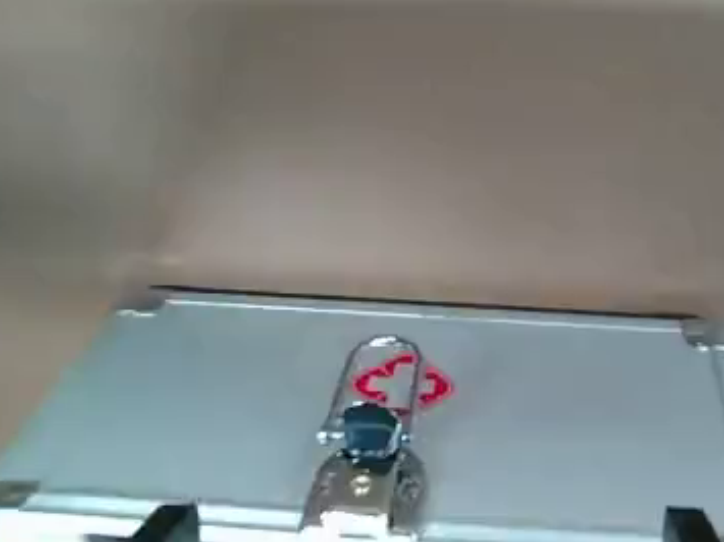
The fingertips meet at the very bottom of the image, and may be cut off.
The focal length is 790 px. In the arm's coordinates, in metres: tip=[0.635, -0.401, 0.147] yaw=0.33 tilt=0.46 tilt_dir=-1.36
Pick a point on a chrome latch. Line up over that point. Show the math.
Chrome latch: at (368, 488)
Where the gripper would land: (485, 170)
Gap right in the image ≈ -0.027 m
Gap up in the image ≈ -0.046 m
Image right, in the arm's axes = (cos(yaw), sin(yaw)) = (cos(0.33), sin(0.33)) = (0.946, 0.324)
Image up, in the arm's axes = (-sin(yaw), cos(yaw)) = (-0.324, 0.946)
Move = gap right × image right + gap up × image up = -0.027 × (0.946, 0.324) + (-0.046) × (-0.324, 0.946) = (-0.011, -0.052) m
Goal = tip + move = (0.635, -0.401) + (-0.011, -0.052) = (0.624, -0.453) m
Distance to move = √((-0.011)² + (-0.052)²) = 0.053 m
Already lined up (within 0.02 m)? 0.053 ≥ 0.02, so no
